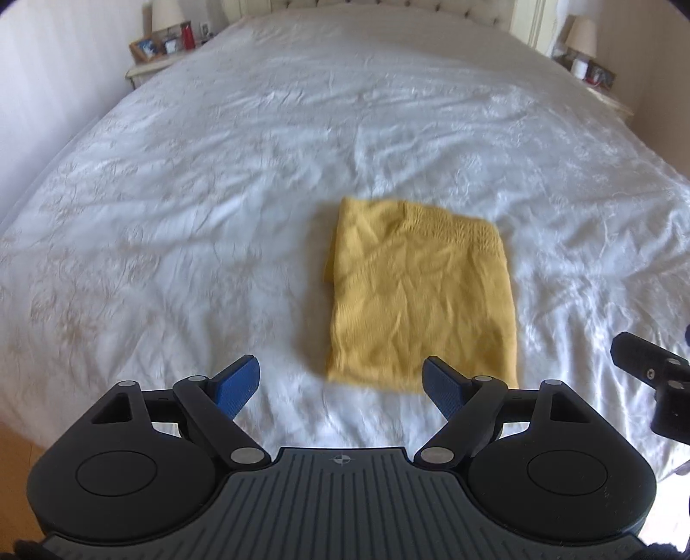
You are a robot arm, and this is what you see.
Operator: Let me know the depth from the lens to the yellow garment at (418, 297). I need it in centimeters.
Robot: 32.0 centimeters
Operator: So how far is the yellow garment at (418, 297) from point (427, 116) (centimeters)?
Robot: 44.7 centimeters
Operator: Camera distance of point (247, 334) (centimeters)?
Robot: 31.2 centimeters
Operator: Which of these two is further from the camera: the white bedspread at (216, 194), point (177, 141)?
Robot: Point (177, 141)
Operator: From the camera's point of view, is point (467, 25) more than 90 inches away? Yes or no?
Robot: No
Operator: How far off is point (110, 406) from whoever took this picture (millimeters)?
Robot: 74 millimeters
